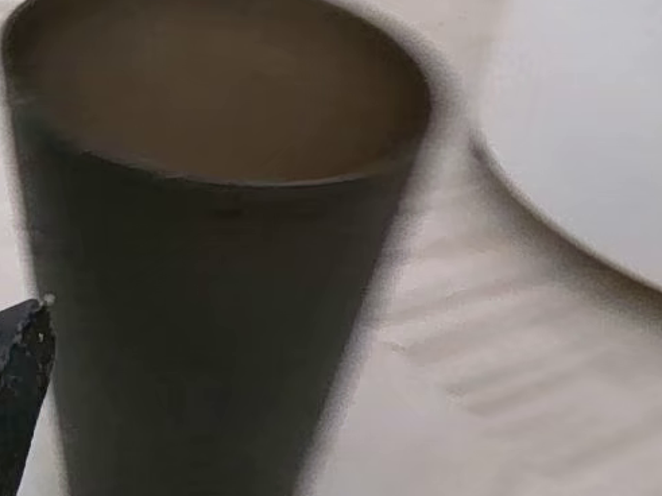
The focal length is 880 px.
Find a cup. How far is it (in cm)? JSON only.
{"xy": [201, 316], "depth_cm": 15.3}
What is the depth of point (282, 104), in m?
0.190
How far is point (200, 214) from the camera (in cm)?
13.7
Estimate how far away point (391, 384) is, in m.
0.267
